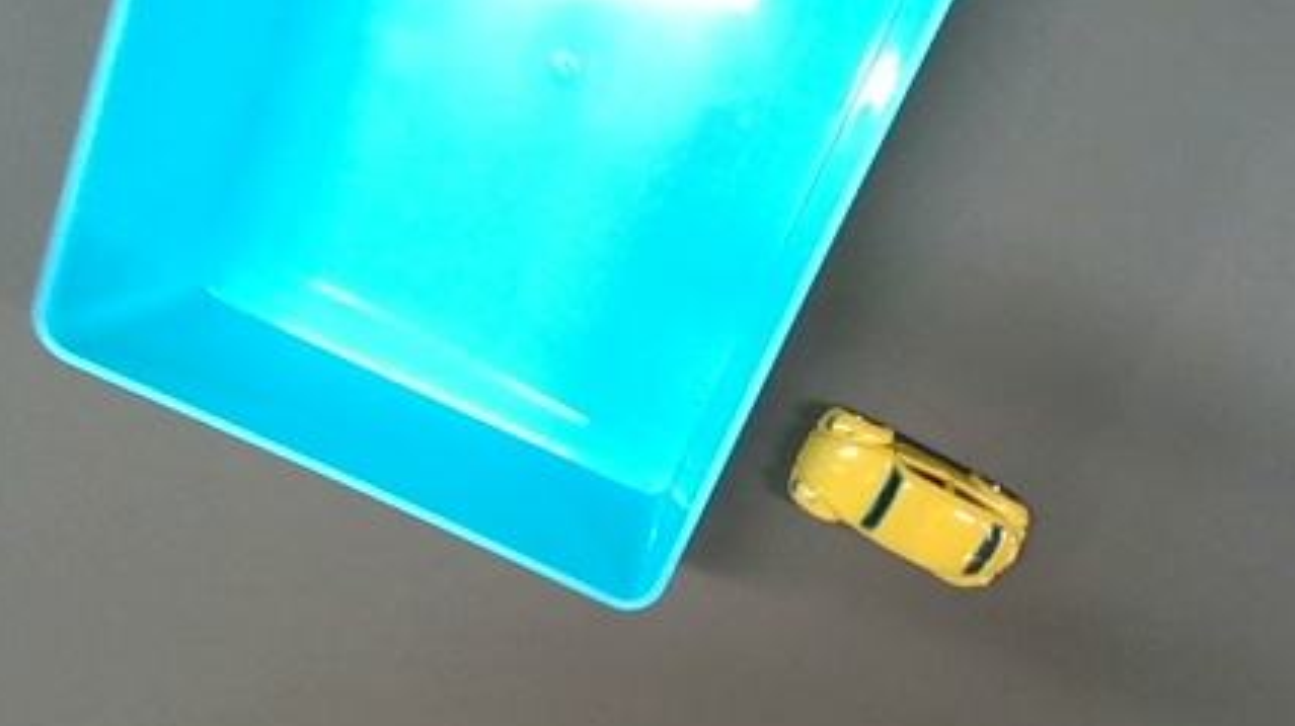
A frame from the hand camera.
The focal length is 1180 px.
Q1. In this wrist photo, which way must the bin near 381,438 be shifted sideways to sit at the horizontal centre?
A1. right

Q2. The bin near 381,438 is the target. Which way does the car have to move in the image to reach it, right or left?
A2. left

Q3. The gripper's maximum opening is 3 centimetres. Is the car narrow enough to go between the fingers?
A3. no

